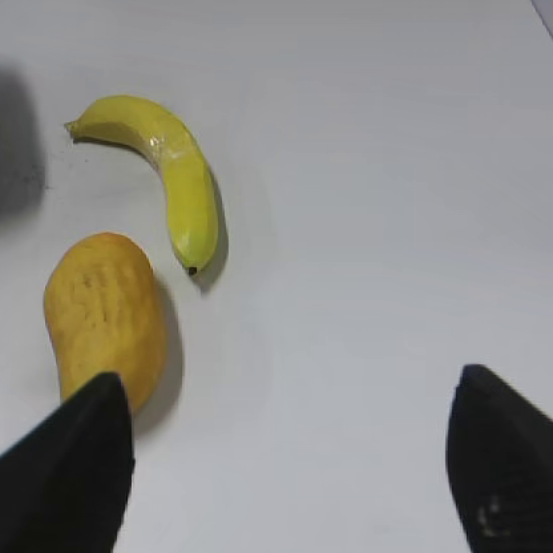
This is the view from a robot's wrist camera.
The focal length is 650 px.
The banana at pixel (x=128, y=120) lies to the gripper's left.
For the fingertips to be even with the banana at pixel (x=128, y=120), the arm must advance 37.4 cm.
